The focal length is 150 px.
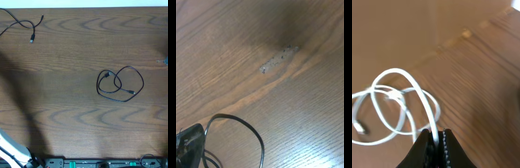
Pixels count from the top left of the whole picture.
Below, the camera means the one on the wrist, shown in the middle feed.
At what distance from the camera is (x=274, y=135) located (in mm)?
275

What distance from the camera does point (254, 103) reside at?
291 mm

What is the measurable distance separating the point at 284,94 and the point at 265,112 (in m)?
0.050

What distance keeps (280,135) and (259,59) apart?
14.6 cm

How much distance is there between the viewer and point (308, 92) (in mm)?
260

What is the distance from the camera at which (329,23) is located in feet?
0.838

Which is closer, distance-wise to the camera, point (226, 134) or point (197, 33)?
point (226, 134)

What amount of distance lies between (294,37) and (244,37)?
0.099 m

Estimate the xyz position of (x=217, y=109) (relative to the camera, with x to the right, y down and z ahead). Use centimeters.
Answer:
(-8.4, 5.1, 31.6)

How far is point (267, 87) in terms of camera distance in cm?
28.5

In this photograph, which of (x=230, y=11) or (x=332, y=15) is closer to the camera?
(x=332, y=15)

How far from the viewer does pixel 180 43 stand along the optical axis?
0.358m

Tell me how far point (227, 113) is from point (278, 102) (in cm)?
10.6

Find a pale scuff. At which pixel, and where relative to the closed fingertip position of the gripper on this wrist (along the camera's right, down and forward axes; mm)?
[278, 59], offset (24, -79, 188)

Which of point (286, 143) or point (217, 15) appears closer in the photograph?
point (286, 143)

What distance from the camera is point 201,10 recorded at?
346 mm

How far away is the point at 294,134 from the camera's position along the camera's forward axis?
10.34 inches

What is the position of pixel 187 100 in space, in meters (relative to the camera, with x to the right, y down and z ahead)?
(-0.153, 0.035, 0.341)

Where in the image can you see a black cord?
[250,127]
